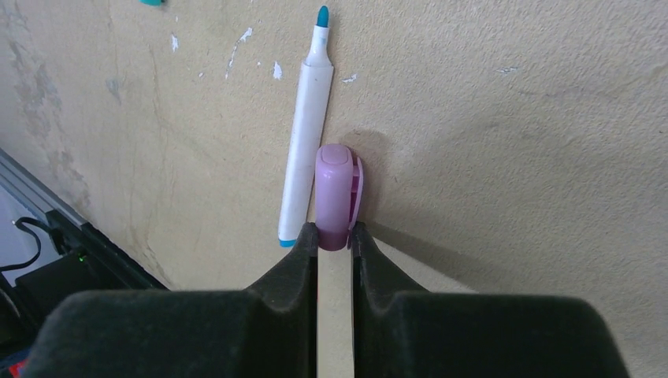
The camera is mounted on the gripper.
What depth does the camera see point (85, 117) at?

27.0 centimeters

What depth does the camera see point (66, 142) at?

31.3 centimeters

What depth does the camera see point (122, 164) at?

26.5 centimeters

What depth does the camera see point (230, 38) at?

15.5 centimeters

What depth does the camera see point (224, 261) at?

23.6 centimeters

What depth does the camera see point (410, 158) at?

12.8 centimeters

